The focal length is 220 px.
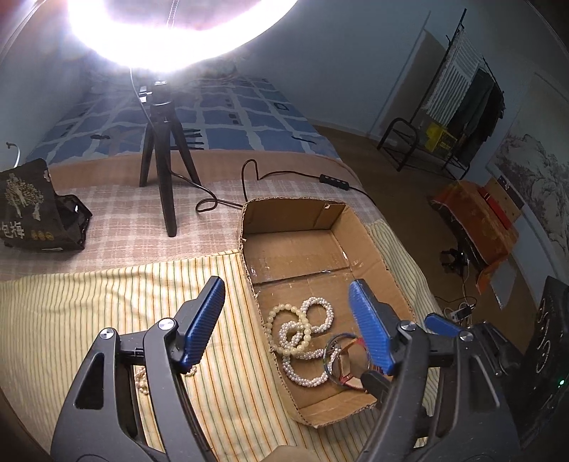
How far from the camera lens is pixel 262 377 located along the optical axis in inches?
7.54

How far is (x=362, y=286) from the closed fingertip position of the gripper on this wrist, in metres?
0.048

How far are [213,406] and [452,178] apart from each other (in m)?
3.205

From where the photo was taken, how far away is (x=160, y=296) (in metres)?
0.215

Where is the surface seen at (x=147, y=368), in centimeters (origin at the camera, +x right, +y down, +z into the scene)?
(-4.5, 4.7, 4.9)

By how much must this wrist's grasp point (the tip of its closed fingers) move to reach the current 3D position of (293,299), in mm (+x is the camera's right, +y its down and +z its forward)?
(11, 59, 133)

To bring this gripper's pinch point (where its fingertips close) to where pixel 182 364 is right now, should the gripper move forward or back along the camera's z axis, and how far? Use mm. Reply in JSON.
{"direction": "back", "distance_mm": 70}

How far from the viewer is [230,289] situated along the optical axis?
0.252m

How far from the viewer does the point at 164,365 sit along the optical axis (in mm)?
53

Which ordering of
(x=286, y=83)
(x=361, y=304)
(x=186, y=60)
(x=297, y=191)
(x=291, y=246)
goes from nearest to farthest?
(x=361, y=304), (x=186, y=60), (x=291, y=246), (x=297, y=191), (x=286, y=83)

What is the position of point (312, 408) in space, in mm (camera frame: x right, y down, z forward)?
(29, 195, 170)

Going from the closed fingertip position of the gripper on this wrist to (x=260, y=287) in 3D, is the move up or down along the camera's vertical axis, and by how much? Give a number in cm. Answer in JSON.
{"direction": "down", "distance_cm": 4.3}

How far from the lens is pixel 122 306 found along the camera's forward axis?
0.188 meters

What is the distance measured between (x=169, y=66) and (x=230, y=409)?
36.1 centimetres

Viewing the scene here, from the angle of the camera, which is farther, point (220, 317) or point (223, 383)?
point (220, 317)

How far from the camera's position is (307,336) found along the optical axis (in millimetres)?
212

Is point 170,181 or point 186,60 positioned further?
point 170,181

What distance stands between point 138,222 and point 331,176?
1.377 feet

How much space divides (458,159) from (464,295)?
1.769 meters

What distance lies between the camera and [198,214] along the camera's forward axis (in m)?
0.319

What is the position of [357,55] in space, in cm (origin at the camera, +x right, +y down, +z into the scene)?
(56.8, -131.7, 127.0)

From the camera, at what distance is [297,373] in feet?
0.647

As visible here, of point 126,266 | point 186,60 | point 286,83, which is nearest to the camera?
point 186,60

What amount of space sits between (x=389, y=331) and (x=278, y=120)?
2.501 ft

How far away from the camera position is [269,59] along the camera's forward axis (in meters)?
1.175

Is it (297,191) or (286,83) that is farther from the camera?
(286,83)

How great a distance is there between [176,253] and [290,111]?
770mm
